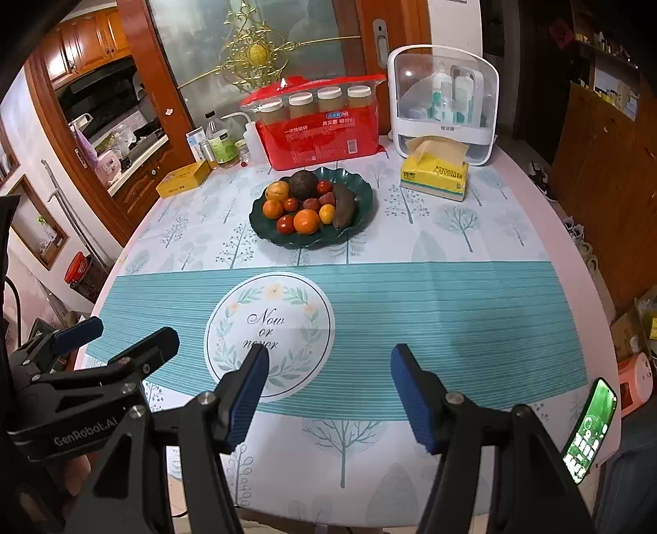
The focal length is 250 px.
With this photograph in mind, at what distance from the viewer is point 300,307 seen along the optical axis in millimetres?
361

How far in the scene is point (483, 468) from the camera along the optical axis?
192 millimetres

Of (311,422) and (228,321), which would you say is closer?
(311,422)

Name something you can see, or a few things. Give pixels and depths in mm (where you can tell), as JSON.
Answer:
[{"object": "dark green scalloped plate", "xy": [363, 206], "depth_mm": 443}, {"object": "phone", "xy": [589, 427]}, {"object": "tangerine", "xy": [306, 221], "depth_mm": 417}]

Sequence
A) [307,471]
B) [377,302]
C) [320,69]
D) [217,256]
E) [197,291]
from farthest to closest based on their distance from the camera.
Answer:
[320,69] → [217,256] → [197,291] → [377,302] → [307,471]

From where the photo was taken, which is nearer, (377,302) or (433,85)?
(377,302)

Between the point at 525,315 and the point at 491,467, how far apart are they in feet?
0.725

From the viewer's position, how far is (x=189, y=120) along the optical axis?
2.088 ft

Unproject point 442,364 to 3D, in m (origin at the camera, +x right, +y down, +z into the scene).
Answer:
(0.141, 0.102, 0.280)

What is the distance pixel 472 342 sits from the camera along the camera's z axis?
0.286 m

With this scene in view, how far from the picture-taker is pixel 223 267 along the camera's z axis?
43.5 cm

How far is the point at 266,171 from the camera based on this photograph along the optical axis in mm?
628

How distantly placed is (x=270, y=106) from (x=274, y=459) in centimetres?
64.0

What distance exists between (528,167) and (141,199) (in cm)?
321.9

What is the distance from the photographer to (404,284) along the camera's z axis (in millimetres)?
356

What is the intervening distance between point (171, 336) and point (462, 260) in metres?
0.392

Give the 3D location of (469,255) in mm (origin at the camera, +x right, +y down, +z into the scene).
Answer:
(228, -44, 365)

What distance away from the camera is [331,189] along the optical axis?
1.518 feet
